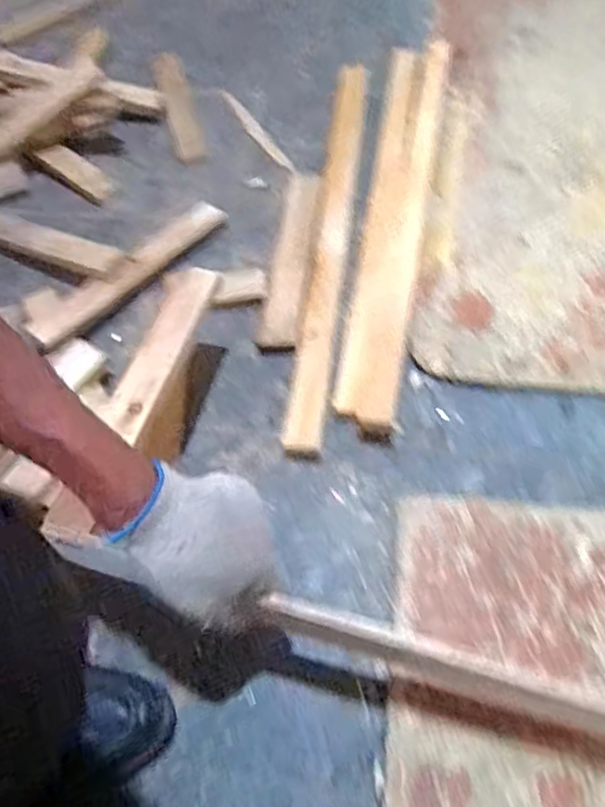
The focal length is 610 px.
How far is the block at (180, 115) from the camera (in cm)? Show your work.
Edge pixels: (162, 53), (194, 163)
Real size ≈ 17.6 cm
Size in pixels = √((194 - 162)² + (163 - 53)²) = 115 px
Distance from the camera = focal length × real size / size in pixels = 610 × 17.6 / 115 = 93.4 cm
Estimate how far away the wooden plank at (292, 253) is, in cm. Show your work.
Edge pixels: (306, 175), (274, 351)
Real size ≈ 21.9 cm
Size in pixels = √((306 - 274)² + (351 - 175)²) = 179 px
Distance from the camera = focal length × real size / size in pixels = 610 × 21.9 / 179 = 74.6 cm
